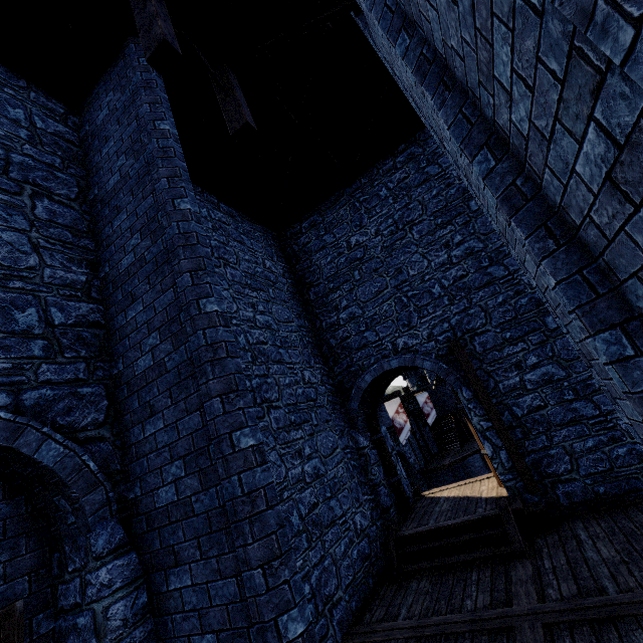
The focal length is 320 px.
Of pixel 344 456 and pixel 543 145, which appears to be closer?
pixel 543 145

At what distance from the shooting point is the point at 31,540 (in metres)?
3.35

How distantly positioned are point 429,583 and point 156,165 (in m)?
8.30

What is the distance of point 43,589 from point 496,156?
5712 mm

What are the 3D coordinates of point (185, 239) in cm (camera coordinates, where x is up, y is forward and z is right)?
(99, 390, -165)

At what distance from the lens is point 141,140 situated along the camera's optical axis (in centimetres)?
466

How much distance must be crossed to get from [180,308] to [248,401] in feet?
4.42

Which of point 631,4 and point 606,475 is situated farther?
point 606,475

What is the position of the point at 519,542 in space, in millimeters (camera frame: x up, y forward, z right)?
(-3923, 5719, 3530)

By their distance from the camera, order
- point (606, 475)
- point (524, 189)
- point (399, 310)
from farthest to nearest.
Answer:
point (399, 310), point (606, 475), point (524, 189)

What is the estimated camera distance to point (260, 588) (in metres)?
2.65

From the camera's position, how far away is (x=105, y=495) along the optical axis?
135 inches

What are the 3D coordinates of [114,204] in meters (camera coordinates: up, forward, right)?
(1.74, 4.77, -3.08)

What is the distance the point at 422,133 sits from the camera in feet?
30.5

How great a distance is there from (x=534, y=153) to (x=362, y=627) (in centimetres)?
700

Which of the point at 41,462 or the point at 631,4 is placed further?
the point at 41,462

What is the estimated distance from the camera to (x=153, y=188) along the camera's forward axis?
14.2ft

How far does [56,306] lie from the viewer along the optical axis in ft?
13.1

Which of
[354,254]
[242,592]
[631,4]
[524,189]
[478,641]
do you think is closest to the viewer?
[631,4]

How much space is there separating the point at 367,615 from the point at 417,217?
29.4 ft

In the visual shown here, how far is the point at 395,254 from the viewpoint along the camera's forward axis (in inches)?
360

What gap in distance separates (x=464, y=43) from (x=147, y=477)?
185 inches

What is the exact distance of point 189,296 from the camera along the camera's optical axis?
142 inches
